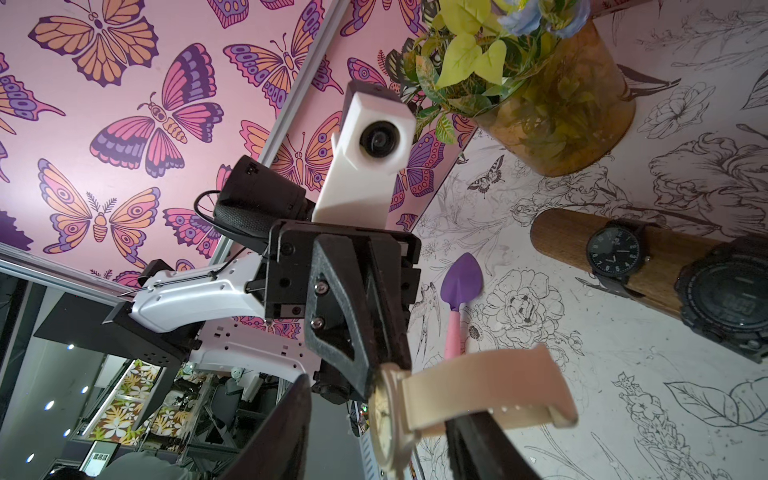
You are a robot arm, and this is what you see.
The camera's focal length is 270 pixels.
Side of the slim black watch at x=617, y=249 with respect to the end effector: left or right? Right.
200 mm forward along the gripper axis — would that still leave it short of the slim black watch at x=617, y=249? No.
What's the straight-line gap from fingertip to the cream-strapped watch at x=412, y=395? 1.4 cm.
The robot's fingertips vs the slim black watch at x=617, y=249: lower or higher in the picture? Lower.
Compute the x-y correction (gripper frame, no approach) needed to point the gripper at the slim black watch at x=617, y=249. 19.8 cm right / 2.2 cm down.
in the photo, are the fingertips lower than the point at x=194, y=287 Yes.
